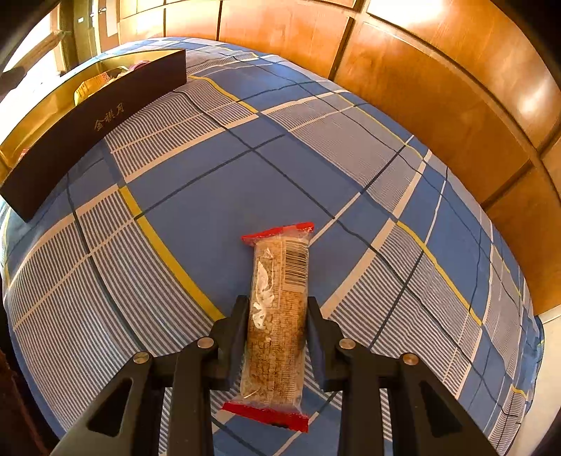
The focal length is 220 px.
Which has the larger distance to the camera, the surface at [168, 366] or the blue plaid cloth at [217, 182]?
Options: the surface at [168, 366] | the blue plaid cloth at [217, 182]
the blue plaid cloth at [217, 182]
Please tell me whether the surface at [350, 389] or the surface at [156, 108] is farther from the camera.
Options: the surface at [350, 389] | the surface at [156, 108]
the surface at [156, 108]
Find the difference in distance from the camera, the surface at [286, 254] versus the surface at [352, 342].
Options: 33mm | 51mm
33mm
